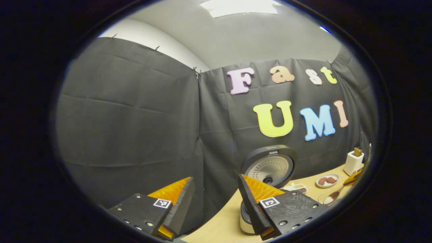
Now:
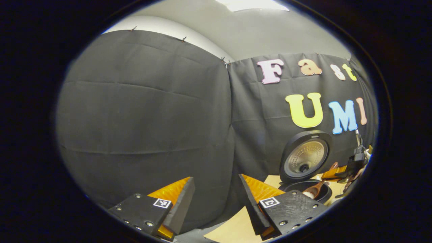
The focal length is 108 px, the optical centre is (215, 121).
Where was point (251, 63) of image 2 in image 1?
[221, 73]
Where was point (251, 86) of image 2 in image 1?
[219, 98]
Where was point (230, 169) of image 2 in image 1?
[201, 180]
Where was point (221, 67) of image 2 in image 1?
[192, 78]
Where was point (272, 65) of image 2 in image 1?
[242, 74]
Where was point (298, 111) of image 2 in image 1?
[267, 120]
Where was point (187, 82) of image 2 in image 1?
[154, 95]
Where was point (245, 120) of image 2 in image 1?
[213, 132]
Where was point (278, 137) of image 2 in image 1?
[247, 147]
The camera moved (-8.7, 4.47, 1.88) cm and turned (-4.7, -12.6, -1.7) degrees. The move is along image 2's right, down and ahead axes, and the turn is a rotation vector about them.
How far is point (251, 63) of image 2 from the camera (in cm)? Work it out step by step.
In image 1: (221, 73)
Lens distortion: too large to triangulate
Estimated depth ≈ 109.5 cm
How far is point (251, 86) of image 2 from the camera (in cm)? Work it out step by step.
In image 1: (219, 98)
Lens distortion: too large to triangulate
Estimated depth ≈ 105.6 cm
